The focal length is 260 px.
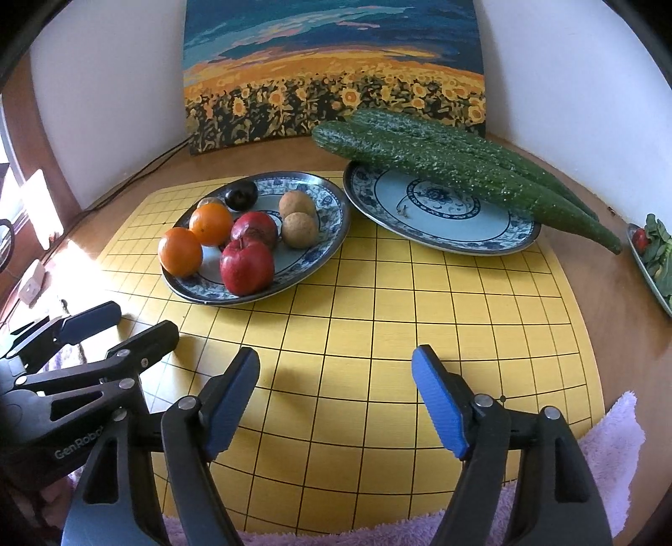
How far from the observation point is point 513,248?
14.5 cm

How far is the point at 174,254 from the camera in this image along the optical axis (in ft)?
0.465

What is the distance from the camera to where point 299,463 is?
0.309 feet

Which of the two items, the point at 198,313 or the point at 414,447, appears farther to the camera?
the point at 198,313

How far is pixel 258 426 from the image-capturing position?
0.106 metres

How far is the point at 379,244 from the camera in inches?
6.97

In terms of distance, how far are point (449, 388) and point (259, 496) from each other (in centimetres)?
9.5

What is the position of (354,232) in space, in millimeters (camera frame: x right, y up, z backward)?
(13, 37, -187)

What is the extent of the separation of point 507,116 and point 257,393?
53.4cm

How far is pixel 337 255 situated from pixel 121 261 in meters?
0.218

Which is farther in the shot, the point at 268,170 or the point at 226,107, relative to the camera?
the point at 226,107

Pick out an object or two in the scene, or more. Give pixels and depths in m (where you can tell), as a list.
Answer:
- blue patterned plate [331, 206]: 0.193 m
- purple towel [609, 441]
- dark plum [241, 194]: 0.193 m

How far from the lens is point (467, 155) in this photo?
0.164 metres

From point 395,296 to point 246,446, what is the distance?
0.115m

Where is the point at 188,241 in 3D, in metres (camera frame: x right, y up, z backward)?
(-0.096, 0.026, -0.147)

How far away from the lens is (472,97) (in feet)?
0.937

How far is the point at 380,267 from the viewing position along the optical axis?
0.537 ft

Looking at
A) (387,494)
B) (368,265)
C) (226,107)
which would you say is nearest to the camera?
(387,494)
